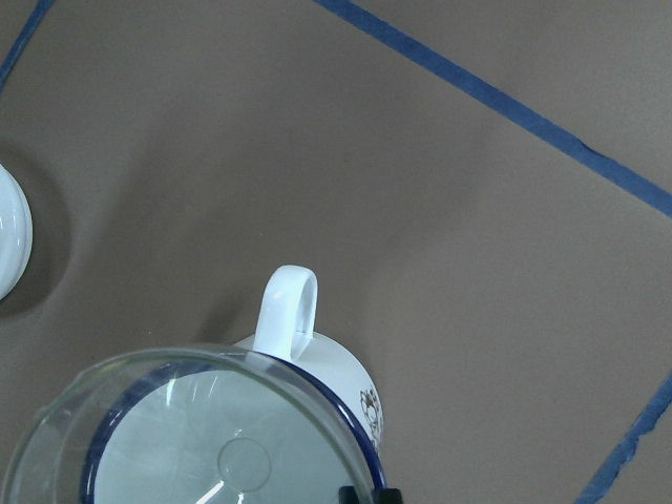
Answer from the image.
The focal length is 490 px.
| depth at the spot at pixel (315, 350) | 0.23 m |
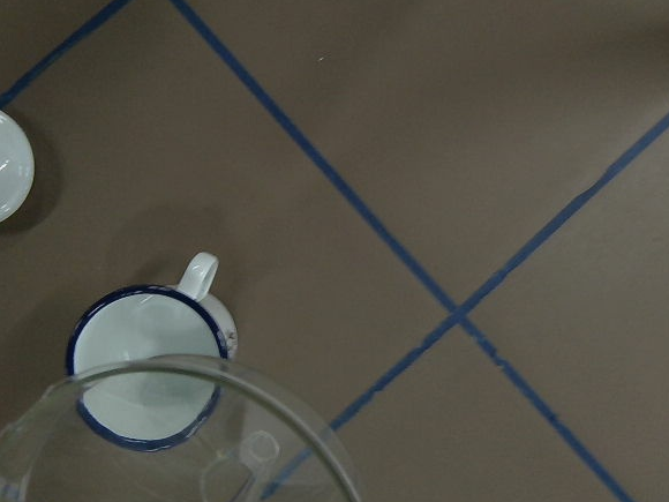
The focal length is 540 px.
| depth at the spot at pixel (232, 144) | 0.47 m |
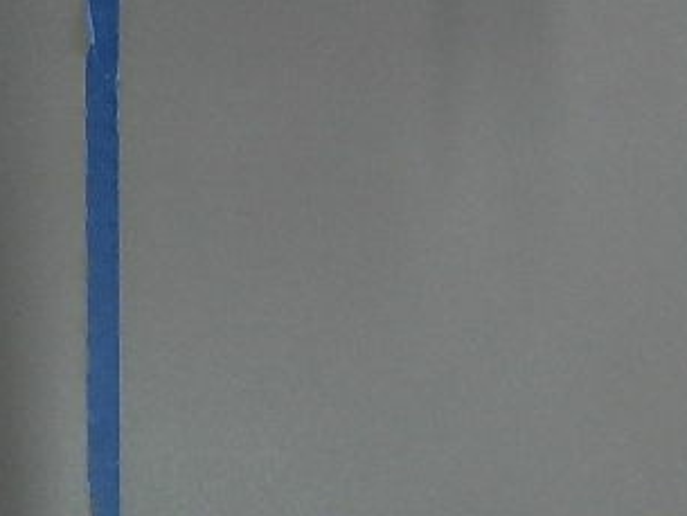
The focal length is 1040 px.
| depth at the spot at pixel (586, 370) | 0.35 m |
